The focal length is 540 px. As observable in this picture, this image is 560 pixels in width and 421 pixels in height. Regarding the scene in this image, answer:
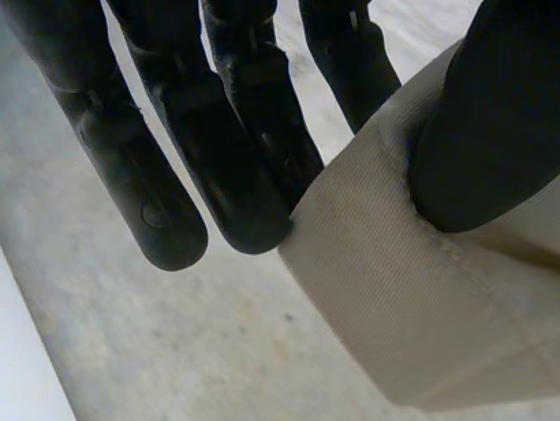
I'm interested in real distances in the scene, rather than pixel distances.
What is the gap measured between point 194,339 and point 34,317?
0.268m

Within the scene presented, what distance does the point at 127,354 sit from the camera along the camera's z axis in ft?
2.297

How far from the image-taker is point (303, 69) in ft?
2.645

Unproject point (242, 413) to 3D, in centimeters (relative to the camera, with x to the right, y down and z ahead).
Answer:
(-4.3, 23.4, 60.4)

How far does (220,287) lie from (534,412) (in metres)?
0.393

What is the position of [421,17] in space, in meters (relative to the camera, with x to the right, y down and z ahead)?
(0.199, -0.270, 0.763)

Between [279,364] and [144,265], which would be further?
[144,265]

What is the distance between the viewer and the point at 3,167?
3.168ft

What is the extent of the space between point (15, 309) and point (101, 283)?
0.405 feet

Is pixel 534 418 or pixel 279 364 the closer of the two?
pixel 534 418

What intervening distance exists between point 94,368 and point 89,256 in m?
0.171

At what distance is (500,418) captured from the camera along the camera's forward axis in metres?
0.498

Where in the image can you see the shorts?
[533,309]

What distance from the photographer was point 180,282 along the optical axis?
72.0 cm

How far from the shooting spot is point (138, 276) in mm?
750

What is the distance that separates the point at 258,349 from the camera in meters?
0.632

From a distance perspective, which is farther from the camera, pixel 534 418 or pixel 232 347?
pixel 232 347

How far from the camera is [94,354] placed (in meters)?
0.720
